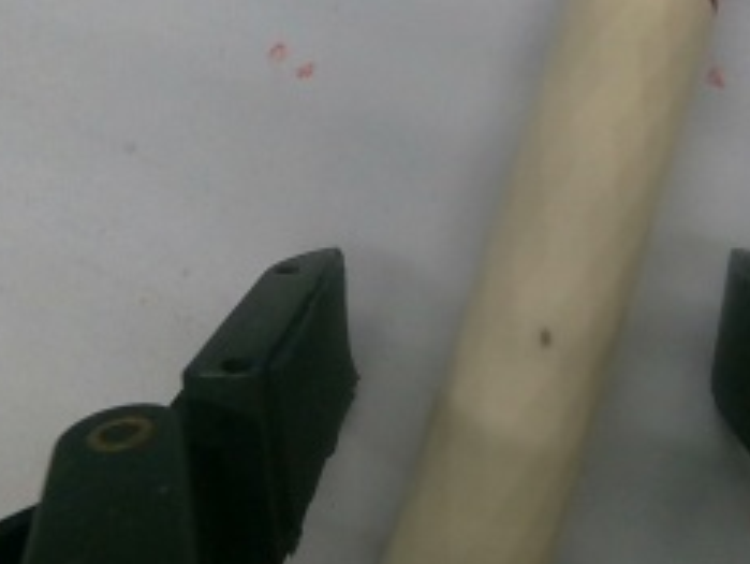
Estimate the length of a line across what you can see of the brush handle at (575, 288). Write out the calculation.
True size ≈ 2.0 cm
Opposite edges: (487, 261), (623, 303)
Apparent size = √((623 − 487)² + (303 − 261)²) = 142 px
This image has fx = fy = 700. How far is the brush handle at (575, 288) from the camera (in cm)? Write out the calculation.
Depth = focal length × true size ÷ apparent size = 700 × 2.0 ÷ 142 = 9.9 cm
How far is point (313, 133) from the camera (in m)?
0.119
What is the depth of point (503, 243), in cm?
10.0
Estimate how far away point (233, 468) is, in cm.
6.7
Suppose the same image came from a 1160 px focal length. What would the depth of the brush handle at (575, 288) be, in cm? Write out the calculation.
Depth = focal length × true size ÷ apparent size = 1160 × 2.0 ÷ 142 = 16.3 cm
